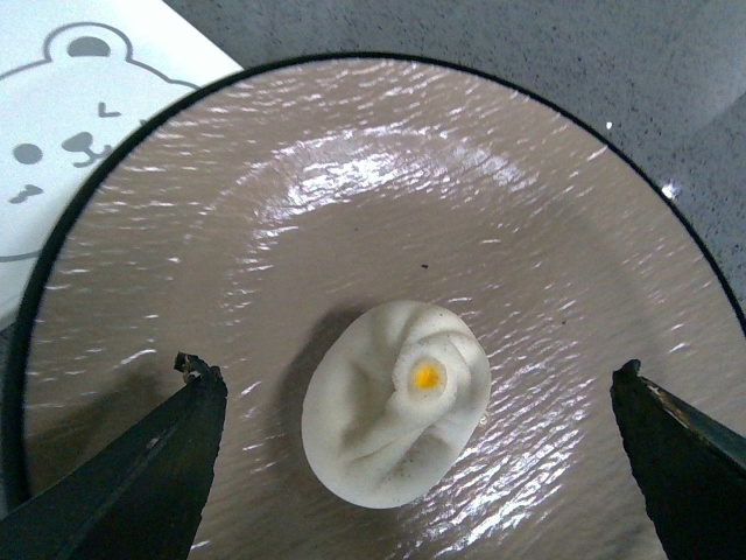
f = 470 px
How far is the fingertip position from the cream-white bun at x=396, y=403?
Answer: From the end effector fingertips to the cream-white bun at x=396, y=403 it is 1.1 centimetres.
